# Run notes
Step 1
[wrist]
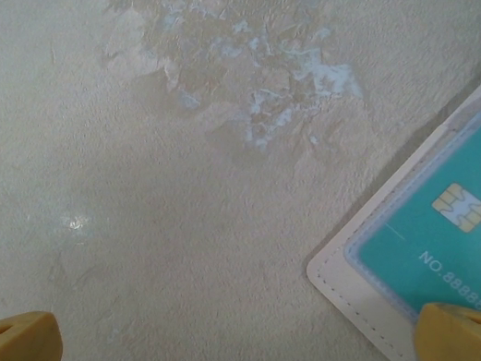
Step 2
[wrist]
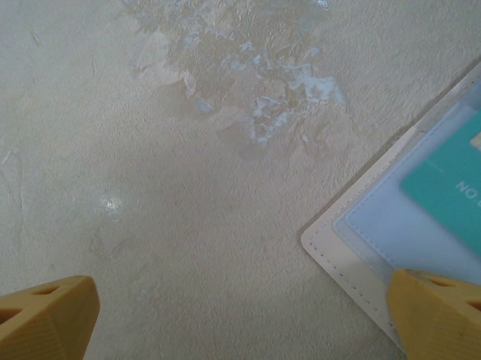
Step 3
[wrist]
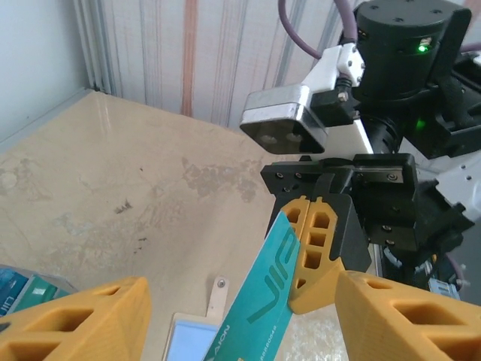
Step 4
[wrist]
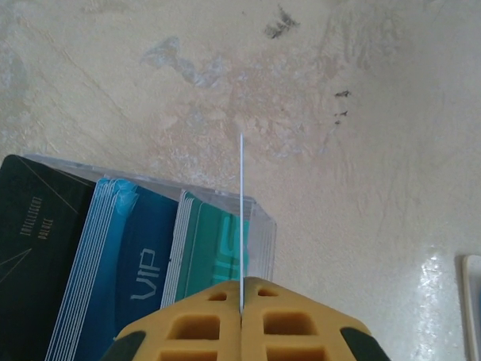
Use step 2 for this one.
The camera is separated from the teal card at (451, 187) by 9.5 centimetres.
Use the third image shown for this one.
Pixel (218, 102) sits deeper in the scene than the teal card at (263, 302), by 61.7 centimetres.
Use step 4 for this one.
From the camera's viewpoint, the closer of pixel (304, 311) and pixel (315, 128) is pixel (304, 311).
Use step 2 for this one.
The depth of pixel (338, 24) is 12.6 centimetres.
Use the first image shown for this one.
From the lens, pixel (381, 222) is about 10.6 centimetres away.
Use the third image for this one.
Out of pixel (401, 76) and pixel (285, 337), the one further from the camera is pixel (285, 337).
